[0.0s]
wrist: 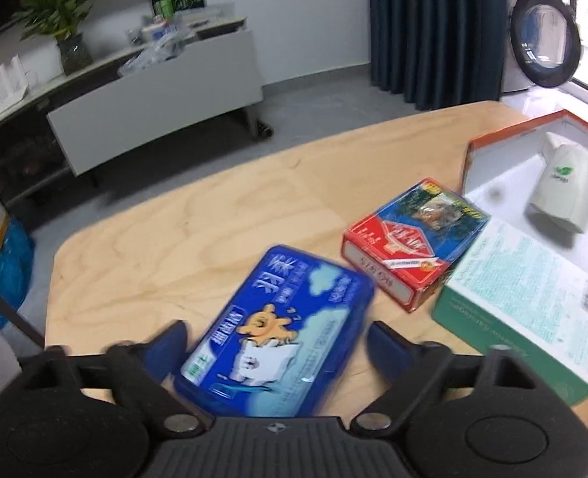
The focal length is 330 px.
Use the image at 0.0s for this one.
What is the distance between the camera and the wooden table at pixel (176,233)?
The z-distance from the camera to the wooden table at pixel (176,233) is 9.2 inches.

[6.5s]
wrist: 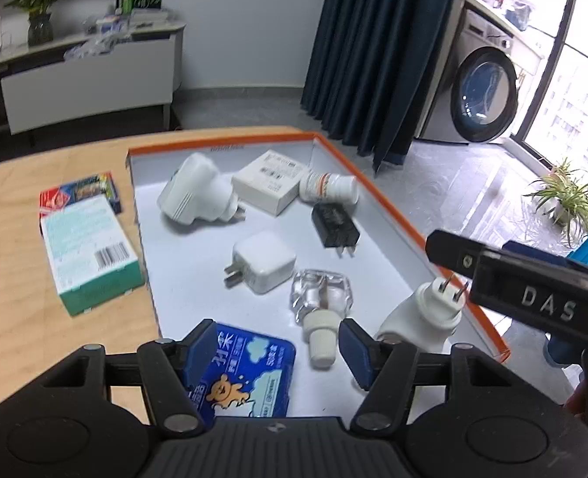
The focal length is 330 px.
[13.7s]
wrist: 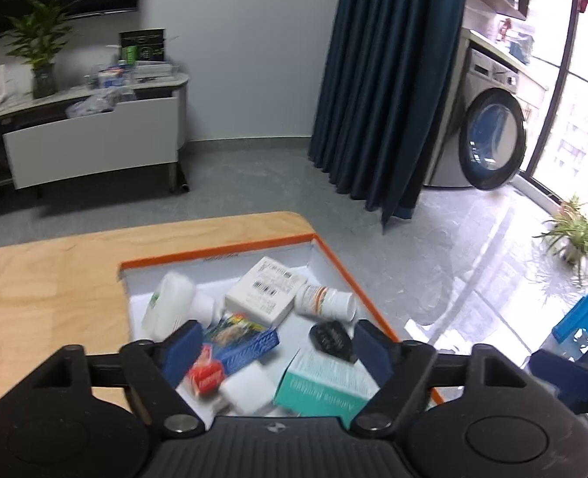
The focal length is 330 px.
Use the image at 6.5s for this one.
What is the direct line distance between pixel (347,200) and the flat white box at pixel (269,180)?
The Euclidean distance from pixel (347,200) to the flat white box at pixel (269,180) measures 3.3 inches.

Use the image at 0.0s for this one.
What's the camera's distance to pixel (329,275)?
In camera coordinates, pixel (329,275) has a depth of 5.9 inches.

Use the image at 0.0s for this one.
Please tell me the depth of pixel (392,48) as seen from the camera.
Pixel (392,48) is at a depth of 49.8 inches.

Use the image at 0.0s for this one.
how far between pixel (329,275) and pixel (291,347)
A straight line from pixel (329,275) to pixel (291,347) would be 1.5 inches long.

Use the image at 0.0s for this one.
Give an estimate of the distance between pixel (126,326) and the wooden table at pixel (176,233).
The distance from pixel (126,326) to the wooden table at pixel (176,233) is 3.2 inches.

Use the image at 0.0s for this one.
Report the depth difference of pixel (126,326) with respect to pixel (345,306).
Measured from the camera, pixel (126,326) sits behind pixel (345,306) by 1.6 inches.

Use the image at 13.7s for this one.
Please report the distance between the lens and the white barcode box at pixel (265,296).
Measured from the camera, the white barcode box at pixel (265,296) is 12.8 inches away.

